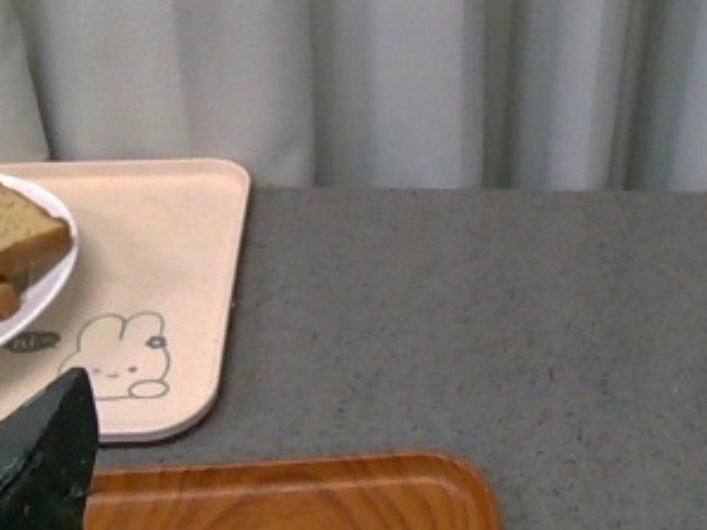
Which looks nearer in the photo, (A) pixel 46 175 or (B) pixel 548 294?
(B) pixel 548 294

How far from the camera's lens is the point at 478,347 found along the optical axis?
0.543m

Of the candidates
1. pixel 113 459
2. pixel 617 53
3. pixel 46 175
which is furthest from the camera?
pixel 46 175

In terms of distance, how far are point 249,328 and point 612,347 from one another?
0.684ft

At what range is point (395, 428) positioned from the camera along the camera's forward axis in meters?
0.494

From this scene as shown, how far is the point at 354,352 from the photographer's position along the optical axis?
0.544 m

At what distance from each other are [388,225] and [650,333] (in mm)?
194

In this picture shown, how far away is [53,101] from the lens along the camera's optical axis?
0.676 meters

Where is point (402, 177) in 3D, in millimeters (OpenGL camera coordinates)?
(36, 65, -697)

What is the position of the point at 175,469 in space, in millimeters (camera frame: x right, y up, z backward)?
(-83, -95, -463)

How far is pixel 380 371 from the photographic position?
0.530 m

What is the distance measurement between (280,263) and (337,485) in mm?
195

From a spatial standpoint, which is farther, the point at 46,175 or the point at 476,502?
the point at 46,175

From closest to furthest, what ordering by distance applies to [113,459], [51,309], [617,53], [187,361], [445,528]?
[445,528]
[113,459]
[187,361]
[51,309]
[617,53]

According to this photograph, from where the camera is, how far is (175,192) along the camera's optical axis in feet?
2.243

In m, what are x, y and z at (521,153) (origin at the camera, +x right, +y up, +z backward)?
(0.126, 0.083, -0.700)

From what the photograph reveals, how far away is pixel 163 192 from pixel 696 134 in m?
0.385

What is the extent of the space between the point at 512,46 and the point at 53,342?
36.0 centimetres

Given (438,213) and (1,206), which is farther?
(438,213)

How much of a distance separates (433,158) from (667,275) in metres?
0.184

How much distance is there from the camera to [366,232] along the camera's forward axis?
647 mm

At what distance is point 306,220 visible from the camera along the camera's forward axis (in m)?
0.660

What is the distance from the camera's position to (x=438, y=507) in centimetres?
44.8
